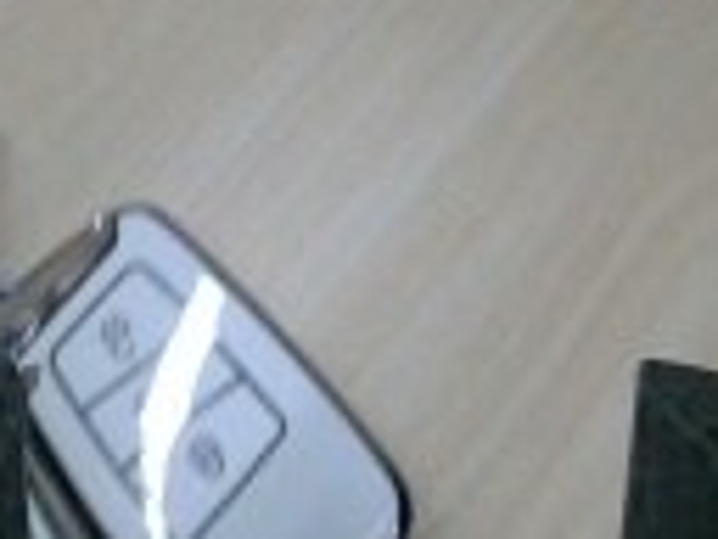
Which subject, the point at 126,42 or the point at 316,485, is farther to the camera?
the point at 126,42

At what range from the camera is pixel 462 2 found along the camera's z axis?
0.231m

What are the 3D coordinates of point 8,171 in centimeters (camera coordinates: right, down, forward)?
(-5.8, -1.6, 19.9)

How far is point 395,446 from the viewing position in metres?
0.181

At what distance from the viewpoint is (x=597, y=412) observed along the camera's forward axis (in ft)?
0.618

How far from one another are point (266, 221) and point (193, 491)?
0.057 m

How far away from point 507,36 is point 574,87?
16mm

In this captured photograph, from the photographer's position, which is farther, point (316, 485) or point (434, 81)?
point (434, 81)

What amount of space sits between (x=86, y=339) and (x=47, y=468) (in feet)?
0.061

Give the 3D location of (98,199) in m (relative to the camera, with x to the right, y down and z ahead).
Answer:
(-0.043, -0.011, 0.198)

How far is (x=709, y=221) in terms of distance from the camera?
8.27 inches

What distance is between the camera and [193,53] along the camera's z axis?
0.712 feet

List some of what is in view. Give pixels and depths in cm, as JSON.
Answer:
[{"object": "silver-and-white car key fob", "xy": [215, 451], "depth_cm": 15.9}]

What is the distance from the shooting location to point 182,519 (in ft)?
0.506

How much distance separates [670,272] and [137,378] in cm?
9.1

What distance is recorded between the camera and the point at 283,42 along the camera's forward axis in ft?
0.723

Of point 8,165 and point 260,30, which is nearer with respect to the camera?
point 8,165

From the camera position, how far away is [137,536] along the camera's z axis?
153mm
